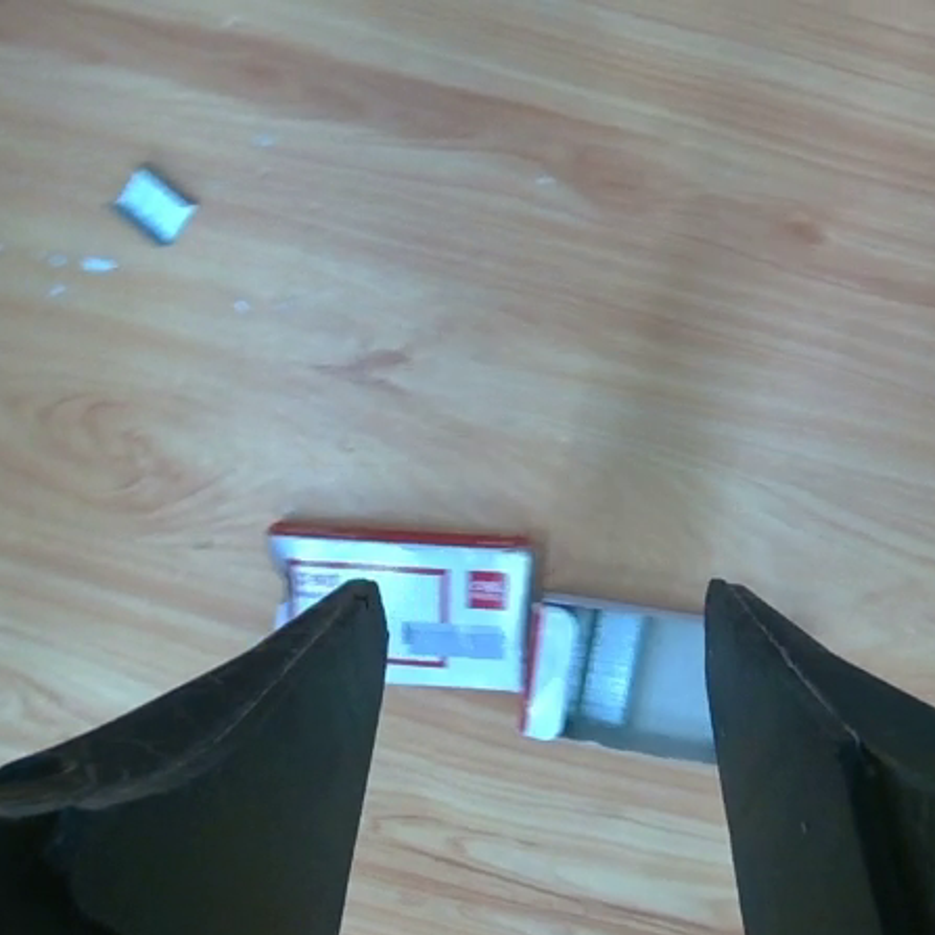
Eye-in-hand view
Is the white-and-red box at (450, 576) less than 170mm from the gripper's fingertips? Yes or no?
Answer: yes
